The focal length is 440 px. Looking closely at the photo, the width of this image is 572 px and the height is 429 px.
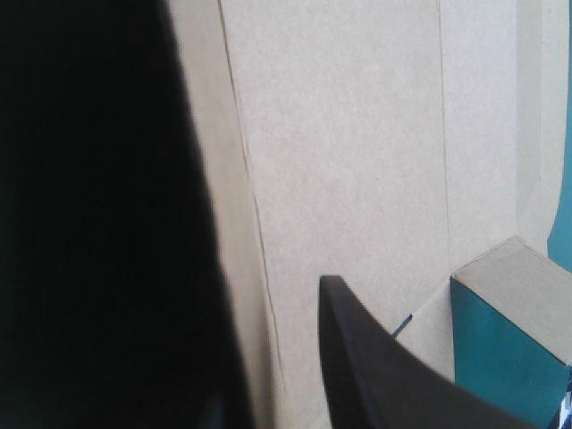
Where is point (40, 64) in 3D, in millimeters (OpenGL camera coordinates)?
(-53, 28, -98)

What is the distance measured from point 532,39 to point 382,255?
318 millimetres

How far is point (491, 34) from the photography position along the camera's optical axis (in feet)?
1.08

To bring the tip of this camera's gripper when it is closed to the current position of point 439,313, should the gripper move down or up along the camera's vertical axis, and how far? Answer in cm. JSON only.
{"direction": "down", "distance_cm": 5.1}

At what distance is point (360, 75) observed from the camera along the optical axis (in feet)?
0.69

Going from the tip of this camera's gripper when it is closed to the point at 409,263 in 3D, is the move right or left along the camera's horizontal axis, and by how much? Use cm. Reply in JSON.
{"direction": "right", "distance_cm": 7.4}

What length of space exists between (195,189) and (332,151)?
8.4 cm

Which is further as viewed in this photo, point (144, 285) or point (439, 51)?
point (439, 51)

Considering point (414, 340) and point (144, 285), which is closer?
point (144, 285)

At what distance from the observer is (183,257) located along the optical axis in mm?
131

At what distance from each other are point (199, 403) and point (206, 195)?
3.08 inches

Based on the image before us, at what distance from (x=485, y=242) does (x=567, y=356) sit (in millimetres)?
104

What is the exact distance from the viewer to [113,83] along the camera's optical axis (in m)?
0.11

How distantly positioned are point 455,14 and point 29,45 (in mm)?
263

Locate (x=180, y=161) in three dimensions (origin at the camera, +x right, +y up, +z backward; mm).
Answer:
(-29, 9, -127)

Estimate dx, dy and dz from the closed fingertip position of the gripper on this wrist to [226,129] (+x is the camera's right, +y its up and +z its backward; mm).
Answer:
(-20, 52, -22)

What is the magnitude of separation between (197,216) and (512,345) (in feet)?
0.86

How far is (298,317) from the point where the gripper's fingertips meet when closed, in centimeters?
7.1

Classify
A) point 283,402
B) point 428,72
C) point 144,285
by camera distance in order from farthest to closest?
point 428,72 → point 283,402 → point 144,285

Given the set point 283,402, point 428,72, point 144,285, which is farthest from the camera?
point 428,72

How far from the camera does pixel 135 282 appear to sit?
4.67 inches

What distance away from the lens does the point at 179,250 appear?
0.13m

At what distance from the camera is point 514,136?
384mm

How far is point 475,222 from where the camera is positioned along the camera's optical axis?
337 millimetres

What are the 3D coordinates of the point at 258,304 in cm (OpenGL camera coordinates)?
(-0.9, -4.2, -16.7)

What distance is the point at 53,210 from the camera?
102 millimetres

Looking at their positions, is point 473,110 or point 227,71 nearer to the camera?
point 227,71
